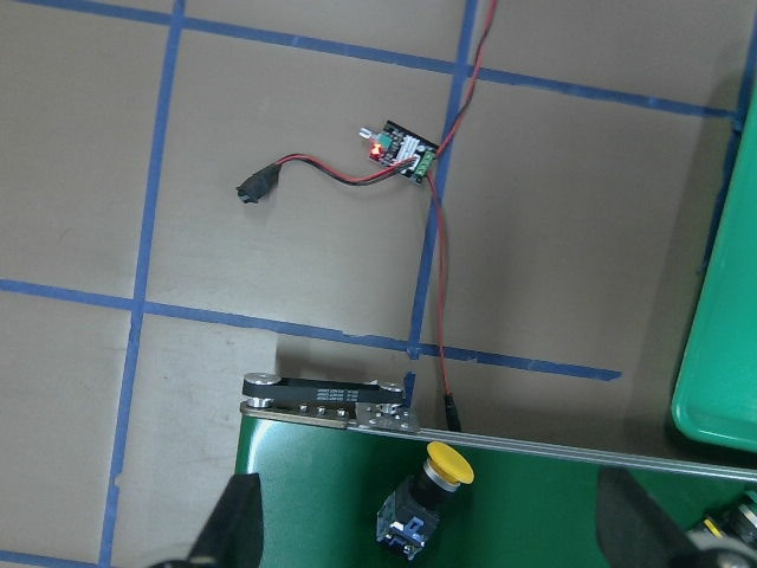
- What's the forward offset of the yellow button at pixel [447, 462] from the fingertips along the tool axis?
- 0.212 m
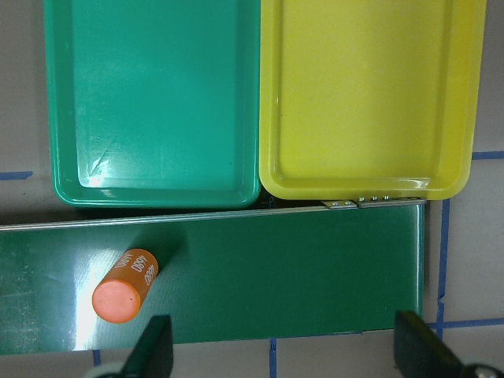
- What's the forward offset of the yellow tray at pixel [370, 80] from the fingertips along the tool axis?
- 0.323 m
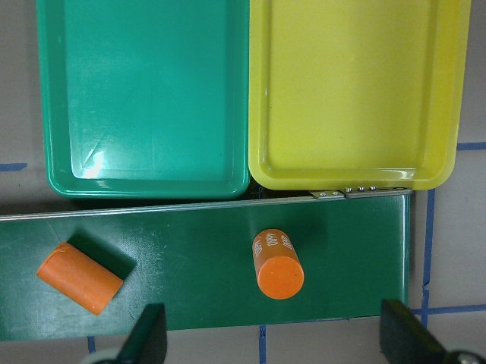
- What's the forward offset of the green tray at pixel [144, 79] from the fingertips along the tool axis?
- 0.303 m
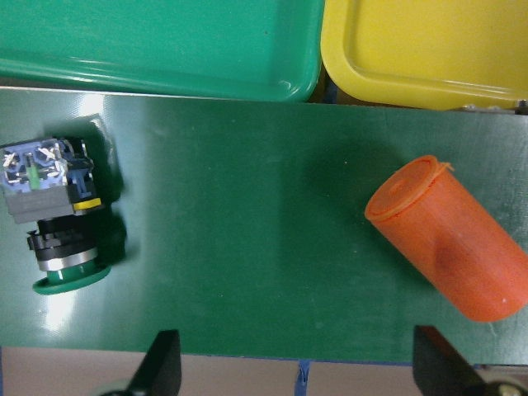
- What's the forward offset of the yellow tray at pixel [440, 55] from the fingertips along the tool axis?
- 0.132 m
